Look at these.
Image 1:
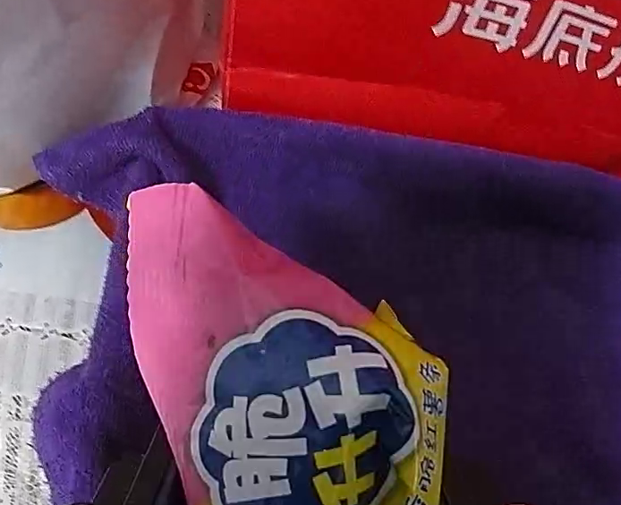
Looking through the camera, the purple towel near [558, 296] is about 0.210 metres away.
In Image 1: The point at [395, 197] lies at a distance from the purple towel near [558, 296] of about 0.081 metres.
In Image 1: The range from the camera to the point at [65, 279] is 0.181 metres.
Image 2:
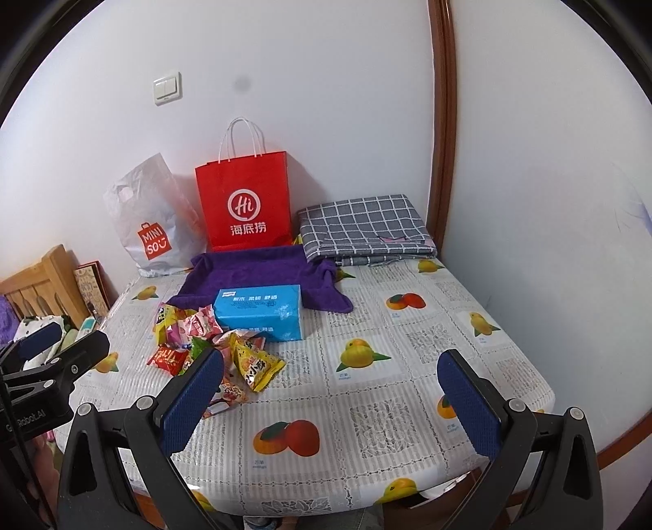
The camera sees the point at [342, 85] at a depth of 0.539 metres.
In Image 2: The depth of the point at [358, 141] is 0.644 metres.
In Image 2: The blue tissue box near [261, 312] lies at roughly 0.388 metres from the camera.
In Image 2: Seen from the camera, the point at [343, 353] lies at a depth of 0.386 metres.
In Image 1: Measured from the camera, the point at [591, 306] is 0.211 metres away.
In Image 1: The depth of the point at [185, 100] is 0.217 metres.
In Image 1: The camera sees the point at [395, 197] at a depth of 0.203 metres.
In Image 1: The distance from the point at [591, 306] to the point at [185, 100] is 0.191 metres.
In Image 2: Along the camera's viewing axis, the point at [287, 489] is 0.204 metres out.
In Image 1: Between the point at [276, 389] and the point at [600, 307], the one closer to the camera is the point at [276, 389].
